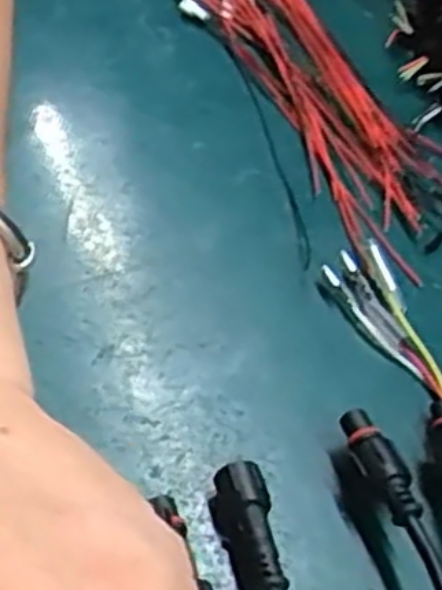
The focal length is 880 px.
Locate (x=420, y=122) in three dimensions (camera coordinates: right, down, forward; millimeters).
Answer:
(75, -65, 339)

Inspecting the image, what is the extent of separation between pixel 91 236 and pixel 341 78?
4.92 inches

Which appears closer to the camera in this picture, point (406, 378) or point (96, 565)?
point (96, 565)

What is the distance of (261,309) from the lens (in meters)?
0.29

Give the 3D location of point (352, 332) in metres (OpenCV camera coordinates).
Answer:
(0.040, 0.012, 0.280)

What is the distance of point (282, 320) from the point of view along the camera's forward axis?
0.28 m

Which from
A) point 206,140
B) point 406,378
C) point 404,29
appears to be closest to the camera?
point 406,378

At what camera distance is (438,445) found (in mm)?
251

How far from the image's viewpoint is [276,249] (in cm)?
29.8

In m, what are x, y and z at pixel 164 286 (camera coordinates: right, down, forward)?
(-0.019, -0.003, 0.289)

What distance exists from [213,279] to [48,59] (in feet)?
0.41

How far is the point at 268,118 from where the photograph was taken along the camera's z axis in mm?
335

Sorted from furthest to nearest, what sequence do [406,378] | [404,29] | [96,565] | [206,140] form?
[404,29] > [206,140] > [406,378] > [96,565]

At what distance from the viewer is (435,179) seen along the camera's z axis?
12.67 inches

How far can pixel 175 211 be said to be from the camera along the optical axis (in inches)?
12.02

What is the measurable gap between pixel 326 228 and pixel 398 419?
0.07 metres

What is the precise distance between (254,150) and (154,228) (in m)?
0.05

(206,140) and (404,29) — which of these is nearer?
(206,140)

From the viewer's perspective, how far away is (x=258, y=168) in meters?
0.32

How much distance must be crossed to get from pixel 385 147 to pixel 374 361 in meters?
0.09

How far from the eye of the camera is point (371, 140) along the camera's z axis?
0.33 meters

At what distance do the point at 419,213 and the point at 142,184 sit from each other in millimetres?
97
